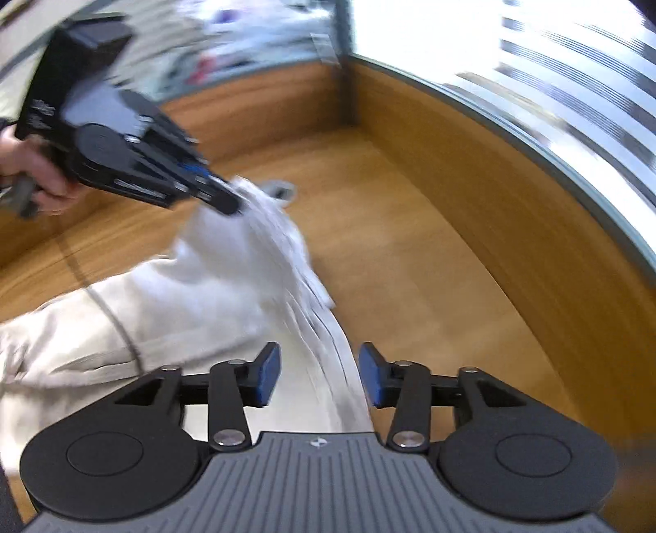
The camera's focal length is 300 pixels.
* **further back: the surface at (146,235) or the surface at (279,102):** the surface at (279,102)
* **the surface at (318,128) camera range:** 17.8 inches
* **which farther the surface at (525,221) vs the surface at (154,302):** the surface at (154,302)
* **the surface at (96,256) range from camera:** 13.1 inches
